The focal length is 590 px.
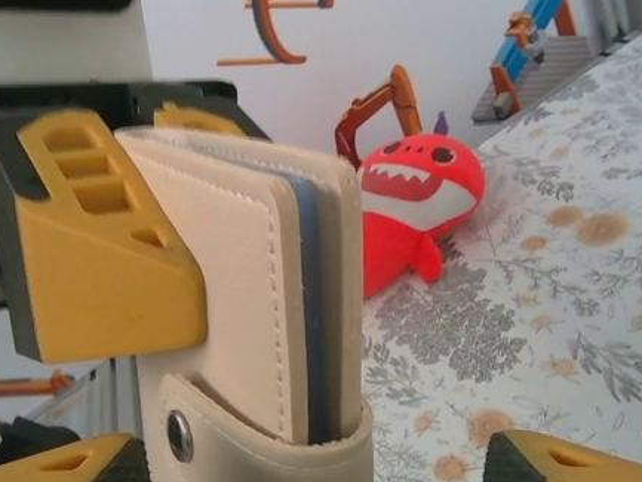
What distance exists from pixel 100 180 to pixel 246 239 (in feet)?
0.149

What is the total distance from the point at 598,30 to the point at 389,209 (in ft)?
1.525

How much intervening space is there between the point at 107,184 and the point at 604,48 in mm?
822

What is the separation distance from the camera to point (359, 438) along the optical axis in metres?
0.094

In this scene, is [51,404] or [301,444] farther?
[51,404]

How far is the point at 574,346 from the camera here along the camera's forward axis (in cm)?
41.7

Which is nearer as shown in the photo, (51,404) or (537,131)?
(537,131)

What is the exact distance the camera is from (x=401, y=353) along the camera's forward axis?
49.5 centimetres

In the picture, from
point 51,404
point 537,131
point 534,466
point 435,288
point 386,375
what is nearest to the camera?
point 534,466

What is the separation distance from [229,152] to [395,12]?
637mm

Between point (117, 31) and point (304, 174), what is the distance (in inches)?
3.91

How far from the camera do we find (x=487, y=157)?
662 mm

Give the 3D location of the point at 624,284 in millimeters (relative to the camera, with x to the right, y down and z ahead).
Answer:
(227, 32, 436)

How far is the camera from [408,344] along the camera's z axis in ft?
1.637

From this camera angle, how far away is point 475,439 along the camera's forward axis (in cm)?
39.8

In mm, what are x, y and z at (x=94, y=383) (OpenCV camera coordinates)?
(-277, 174, 705)

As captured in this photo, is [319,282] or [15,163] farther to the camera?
[15,163]

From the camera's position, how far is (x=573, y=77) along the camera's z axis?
27.75 inches

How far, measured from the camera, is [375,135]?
0.739 metres

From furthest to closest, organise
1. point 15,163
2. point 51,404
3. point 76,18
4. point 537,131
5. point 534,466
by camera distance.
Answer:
point 51,404 → point 537,131 → point 76,18 → point 15,163 → point 534,466

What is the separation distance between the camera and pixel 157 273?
0.344 ft

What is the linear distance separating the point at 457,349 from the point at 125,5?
38.1 cm

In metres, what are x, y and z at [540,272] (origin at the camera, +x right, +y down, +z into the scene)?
(0.183, 0.026, 0.487)
